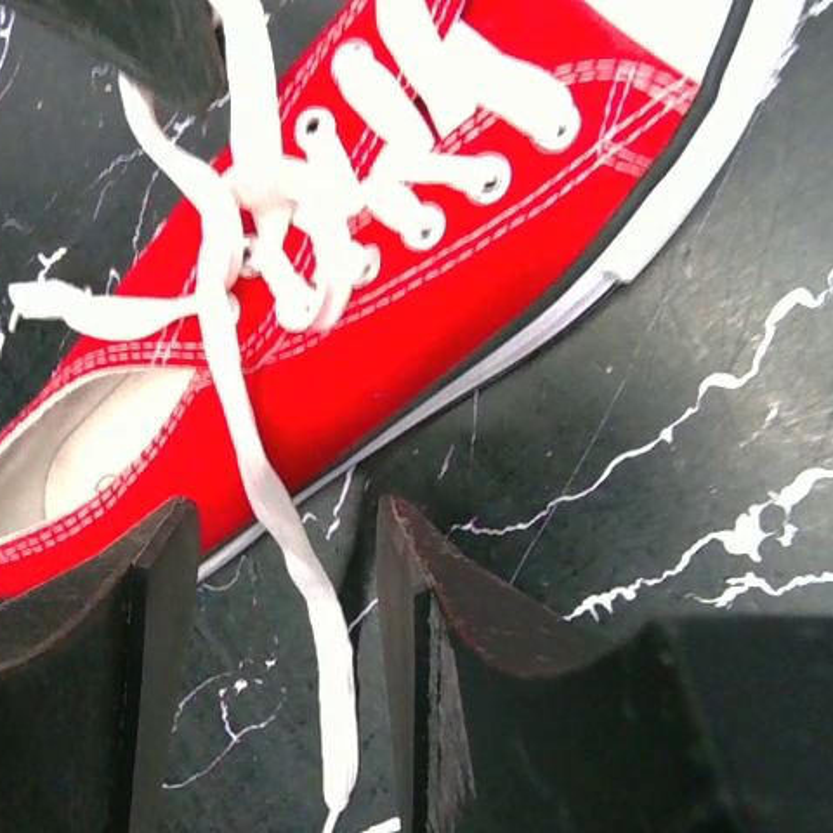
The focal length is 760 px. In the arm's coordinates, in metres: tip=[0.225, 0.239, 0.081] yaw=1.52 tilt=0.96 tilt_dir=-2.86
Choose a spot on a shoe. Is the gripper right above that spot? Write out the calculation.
Shoe: at (471, 163)
Spot straight below the gripper: (391, 489)
Gap right in the picture ≈ 0.033 m
Gap up in the picture ≈ 0.071 m
Picture right, in the arm's axes = (cos(yaw), sin(yaw)) = (cos(1.52), sin(1.52)) = (0.051, 0.999)
Picture up, in the arm's axes = (-sin(yaw), cos(yaw)) = (-0.999, 0.051)
Move = gap right * picture right + gap up * picture up = 0.033 * (0.051, 0.999) + 0.071 * (-0.999, 0.051) = (-0.069, 0.037) m
Goal = tip + move = (0.225, 0.239) + (-0.069, 0.037) = (0.156, 0.276) m
Distance to move = sqrt((-0.069)^2 + 0.037^2) = 0.078 m
Lined up (within 0.02 m)? 0.078 >= 0.02, so no
